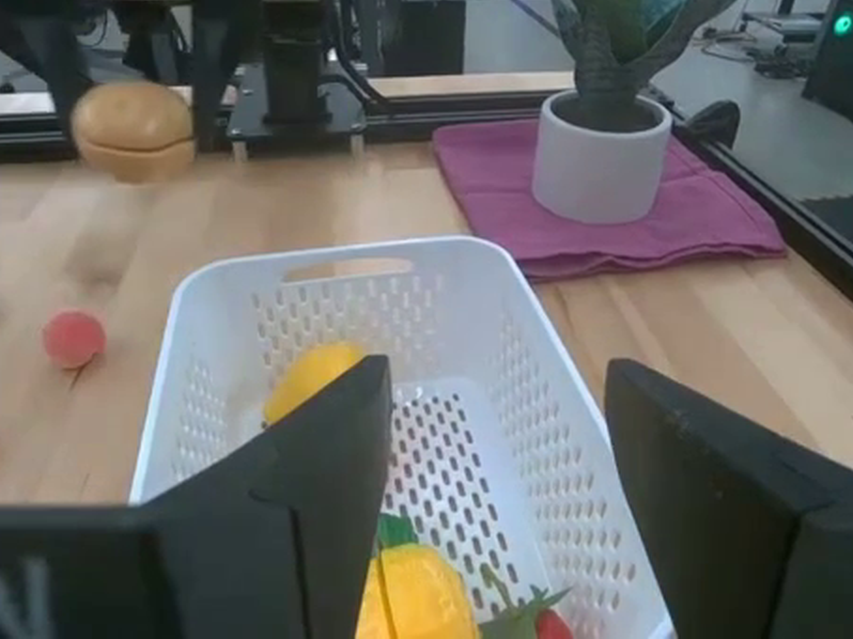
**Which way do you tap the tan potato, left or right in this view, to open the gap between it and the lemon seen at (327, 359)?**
left

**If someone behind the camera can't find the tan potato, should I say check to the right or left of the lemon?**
left

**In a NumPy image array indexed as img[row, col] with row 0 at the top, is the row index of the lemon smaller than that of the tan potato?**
no

